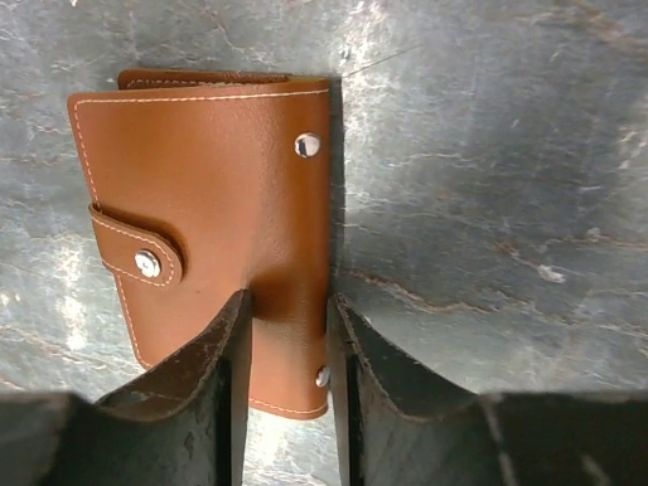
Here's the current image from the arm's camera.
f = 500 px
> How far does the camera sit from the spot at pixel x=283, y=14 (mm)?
127 millimeters.
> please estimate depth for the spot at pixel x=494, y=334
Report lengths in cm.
13.7 centimeters.
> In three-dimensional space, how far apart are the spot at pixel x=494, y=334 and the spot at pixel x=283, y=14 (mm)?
102 millimeters.
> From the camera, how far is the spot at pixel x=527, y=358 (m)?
0.135 meters.
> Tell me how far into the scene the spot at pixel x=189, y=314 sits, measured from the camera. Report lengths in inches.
6.5 inches.
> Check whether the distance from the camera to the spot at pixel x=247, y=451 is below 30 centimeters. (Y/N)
Y.
